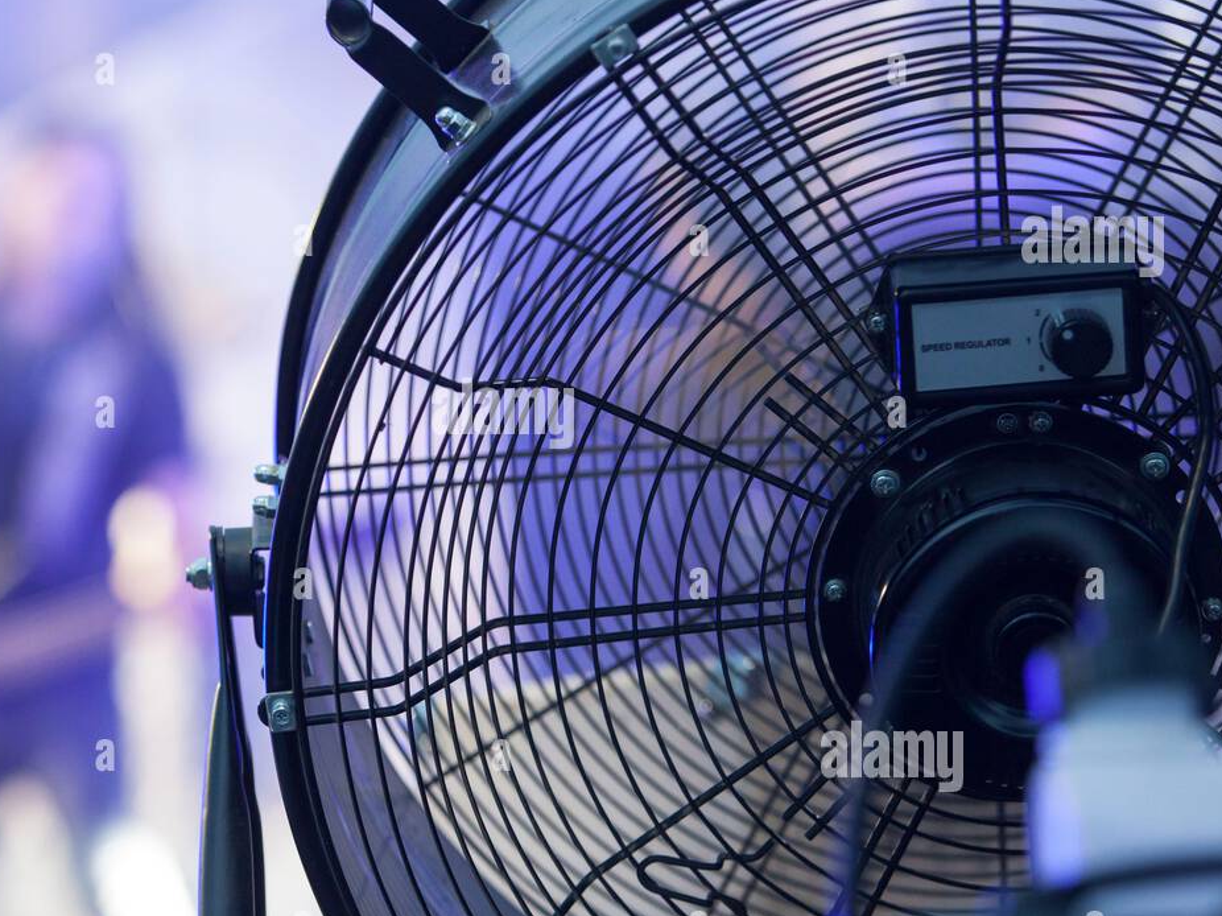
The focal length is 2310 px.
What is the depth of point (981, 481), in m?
0.993
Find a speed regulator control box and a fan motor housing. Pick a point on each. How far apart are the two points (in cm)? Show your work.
Speed regulator control box: at (1010, 327), depth ~ 97.4 cm
Fan motor housing: at (1011, 573), depth ~ 95.4 cm
Gap in the image plane ~ 10.3 cm
Depth gap = 97.4 - 95.4 = 2.0 cm
Total distance = sqrt(gap in the image plane**2 + depth gap**2) = sqrt(10.3**2 + 2.0**2) = 10.5 cm
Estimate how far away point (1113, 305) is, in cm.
96.3
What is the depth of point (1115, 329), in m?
0.963
